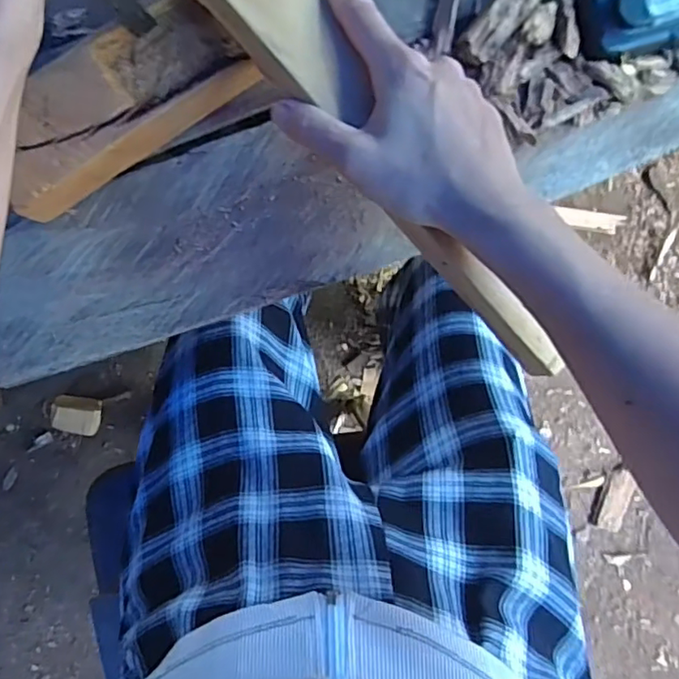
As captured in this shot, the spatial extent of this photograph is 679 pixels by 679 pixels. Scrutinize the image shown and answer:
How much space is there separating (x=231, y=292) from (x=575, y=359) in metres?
0.220

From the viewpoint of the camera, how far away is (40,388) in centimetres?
103.9

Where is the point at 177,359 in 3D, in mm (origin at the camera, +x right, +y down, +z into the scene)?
(-144, 18, 490)

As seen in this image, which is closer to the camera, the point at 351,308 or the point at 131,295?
the point at 131,295

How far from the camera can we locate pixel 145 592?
15.81 inches

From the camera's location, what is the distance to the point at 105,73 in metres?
0.323

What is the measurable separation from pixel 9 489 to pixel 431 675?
98.1 centimetres

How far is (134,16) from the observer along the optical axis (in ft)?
1.007

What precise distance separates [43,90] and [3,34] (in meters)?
0.145

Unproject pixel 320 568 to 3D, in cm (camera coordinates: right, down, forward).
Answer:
(-1.3, 13.8, 35.0)

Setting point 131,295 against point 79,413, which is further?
point 79,413

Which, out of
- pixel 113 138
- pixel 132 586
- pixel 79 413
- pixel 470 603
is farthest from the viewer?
pixel 79 413

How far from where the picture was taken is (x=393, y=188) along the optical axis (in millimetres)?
292

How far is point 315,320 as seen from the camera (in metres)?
1.077

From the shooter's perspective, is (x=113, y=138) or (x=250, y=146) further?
(x=250, y=146)

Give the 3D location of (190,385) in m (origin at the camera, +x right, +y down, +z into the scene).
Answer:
(-0.125, 0.038, 0.465)

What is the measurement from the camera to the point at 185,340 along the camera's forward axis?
49.5cm

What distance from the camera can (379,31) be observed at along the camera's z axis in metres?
0.294

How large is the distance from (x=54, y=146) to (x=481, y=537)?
37.2 cm

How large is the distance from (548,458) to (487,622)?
0.146 metres

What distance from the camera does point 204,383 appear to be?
0.465 meters

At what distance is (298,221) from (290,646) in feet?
0.848

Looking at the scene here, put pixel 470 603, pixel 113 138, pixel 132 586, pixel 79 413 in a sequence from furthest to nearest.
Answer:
pixel 79 413 > pixel 132 586 > pixel 470 603 > pixel 113 138
